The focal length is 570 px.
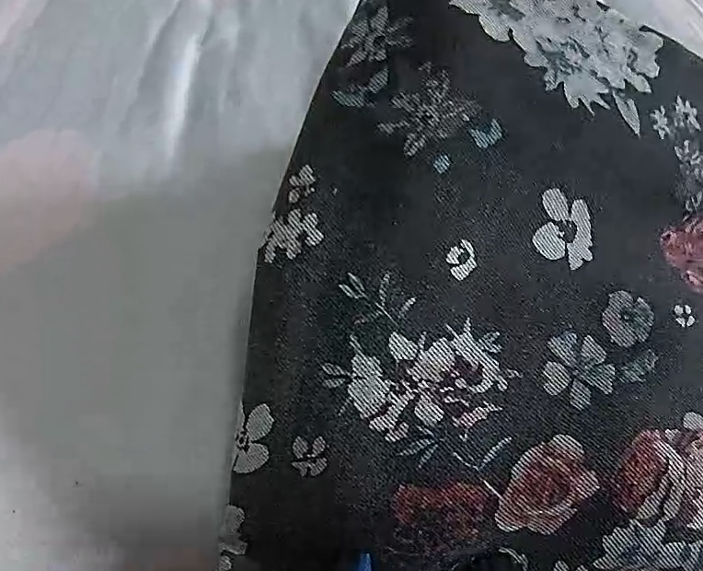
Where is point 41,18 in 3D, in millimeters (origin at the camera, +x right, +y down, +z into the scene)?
(-172, -158, 258)

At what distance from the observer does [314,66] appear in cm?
22.8

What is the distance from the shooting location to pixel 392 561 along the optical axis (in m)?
0.099

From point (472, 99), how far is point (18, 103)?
20.7cm

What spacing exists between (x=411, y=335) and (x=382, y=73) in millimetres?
59

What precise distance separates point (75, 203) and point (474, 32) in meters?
0.142

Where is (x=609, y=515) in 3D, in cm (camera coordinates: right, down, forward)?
(5.0, 4.3, 9.6)

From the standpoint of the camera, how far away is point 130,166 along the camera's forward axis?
195mm

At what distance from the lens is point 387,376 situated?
108mm

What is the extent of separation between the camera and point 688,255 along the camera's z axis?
0.116m

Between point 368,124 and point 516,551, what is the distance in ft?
0.304

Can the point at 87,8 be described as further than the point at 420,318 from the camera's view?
Yes

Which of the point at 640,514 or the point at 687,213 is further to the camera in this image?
the point at 687,213

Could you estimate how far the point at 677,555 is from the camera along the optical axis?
0.092 metres

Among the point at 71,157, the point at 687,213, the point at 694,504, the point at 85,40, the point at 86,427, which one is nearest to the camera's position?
the point at 694,504

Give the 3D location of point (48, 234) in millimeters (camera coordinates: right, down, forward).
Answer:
(-105, -23, 178)

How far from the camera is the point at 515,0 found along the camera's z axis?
12.4 centimetres

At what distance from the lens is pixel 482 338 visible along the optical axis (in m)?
0.109

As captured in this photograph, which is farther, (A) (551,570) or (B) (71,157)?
(B) (71,157)

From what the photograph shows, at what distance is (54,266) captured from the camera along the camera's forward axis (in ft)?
0.562

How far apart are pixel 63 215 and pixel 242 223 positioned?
6.7 cm

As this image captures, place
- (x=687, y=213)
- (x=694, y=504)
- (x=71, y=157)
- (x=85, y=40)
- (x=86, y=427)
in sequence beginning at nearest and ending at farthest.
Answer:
(x=694, y=504) → (x=687, y=213) → (x=86, y=427) → (x=71, y=157) → (x=85, y=40)

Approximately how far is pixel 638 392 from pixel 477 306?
0.038 metres
